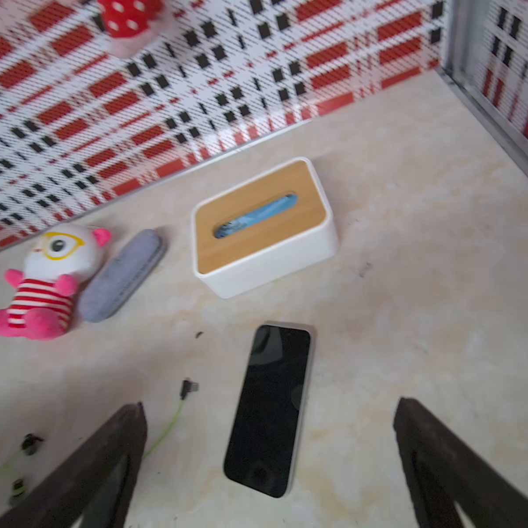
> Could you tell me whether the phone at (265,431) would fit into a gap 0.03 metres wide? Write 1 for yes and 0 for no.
0
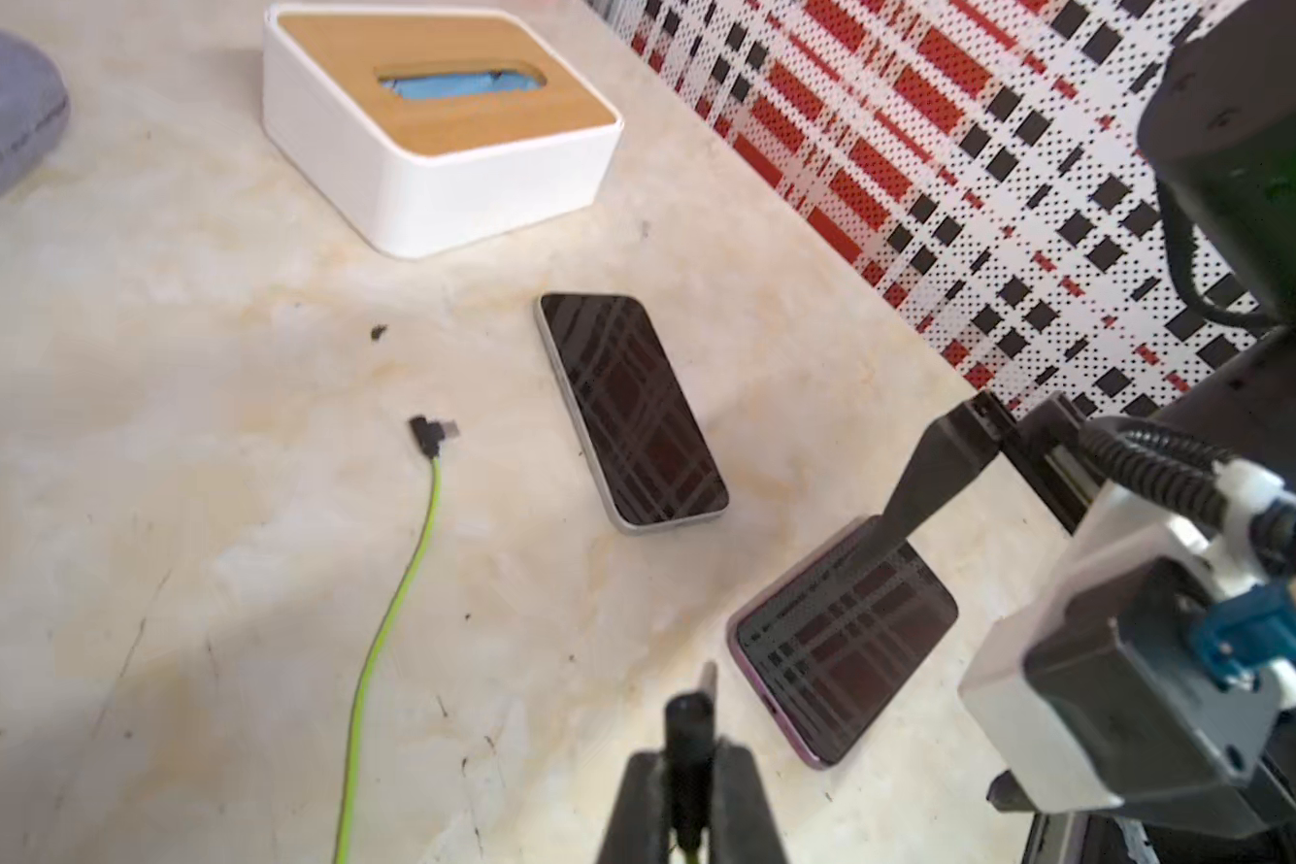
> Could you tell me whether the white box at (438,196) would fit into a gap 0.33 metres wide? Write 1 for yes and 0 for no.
1
